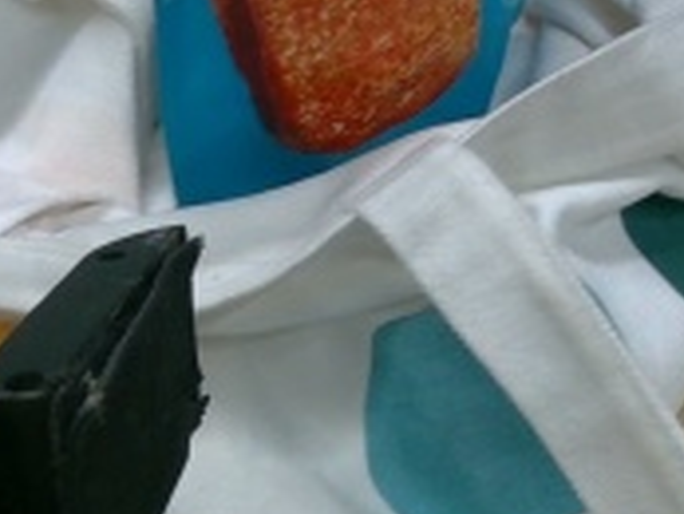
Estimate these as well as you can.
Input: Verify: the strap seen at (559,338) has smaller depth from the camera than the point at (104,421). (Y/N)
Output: N
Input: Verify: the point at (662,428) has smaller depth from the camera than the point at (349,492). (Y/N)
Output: Y
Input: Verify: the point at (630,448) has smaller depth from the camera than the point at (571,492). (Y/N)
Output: Y
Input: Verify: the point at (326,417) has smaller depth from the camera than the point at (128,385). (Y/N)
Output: N
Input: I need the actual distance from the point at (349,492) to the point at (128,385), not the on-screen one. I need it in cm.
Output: about 12 cm
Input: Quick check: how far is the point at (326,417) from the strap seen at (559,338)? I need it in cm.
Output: about 7 cm
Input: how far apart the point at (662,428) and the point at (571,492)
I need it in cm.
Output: about 4 cm
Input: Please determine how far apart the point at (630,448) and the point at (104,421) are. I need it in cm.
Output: about 10 cm
